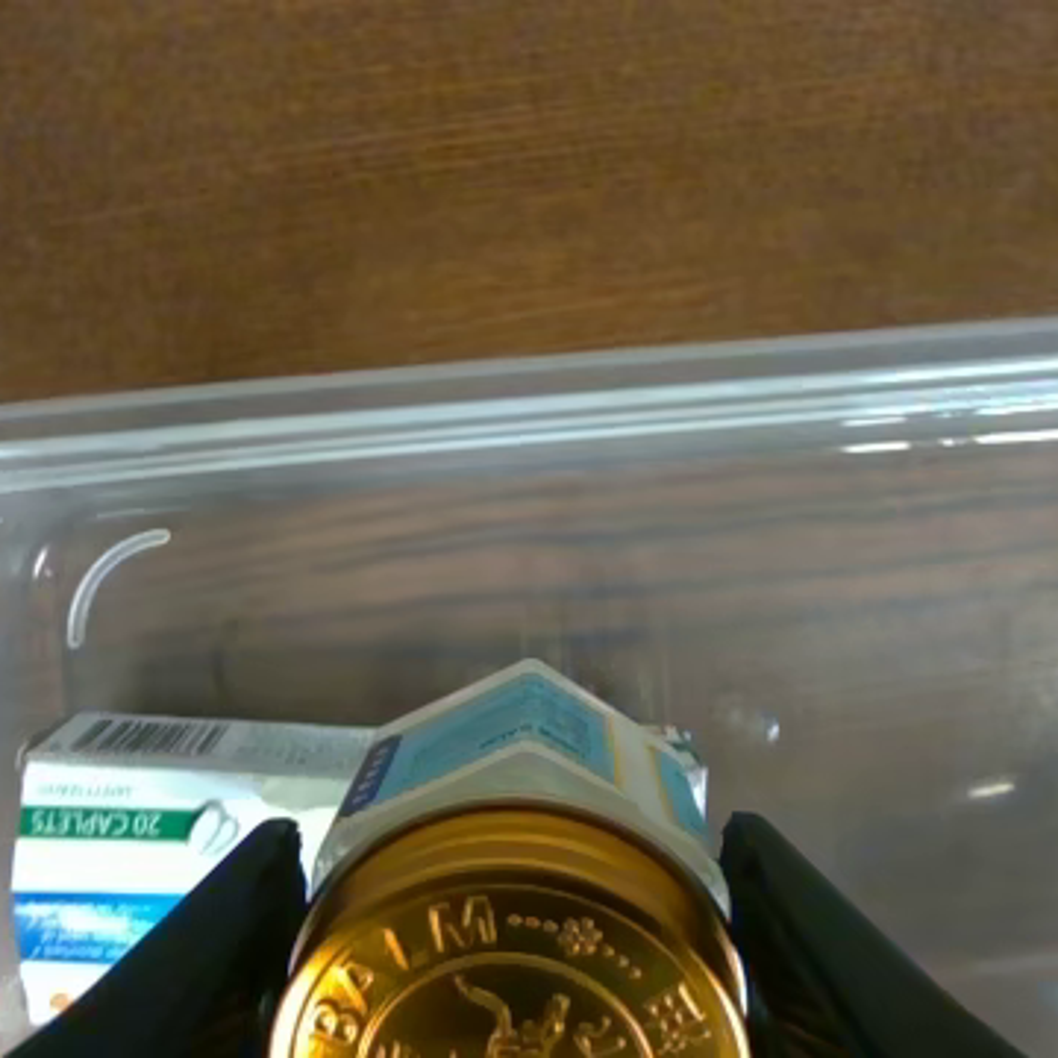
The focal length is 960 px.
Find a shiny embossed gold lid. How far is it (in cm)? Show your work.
Location: (515, 938)
Edge pixels: (307, 931), (724, 931)
Size in pixels = 724 - 307 = 417 px
Actual size ~ 3.3 cm
Depth = focal length * actual size / size in pixels = 960 * 3.3 / 417 = 7.6 cm
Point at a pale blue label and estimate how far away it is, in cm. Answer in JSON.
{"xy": [524, 709], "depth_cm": 10.6}
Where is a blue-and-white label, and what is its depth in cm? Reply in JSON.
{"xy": [80, 927], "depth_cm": 16.5}
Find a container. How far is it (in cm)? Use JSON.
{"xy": [1012, 574], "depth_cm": 20.2}
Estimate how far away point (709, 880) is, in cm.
8.5
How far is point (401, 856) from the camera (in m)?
0.078
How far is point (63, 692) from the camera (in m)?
0.200
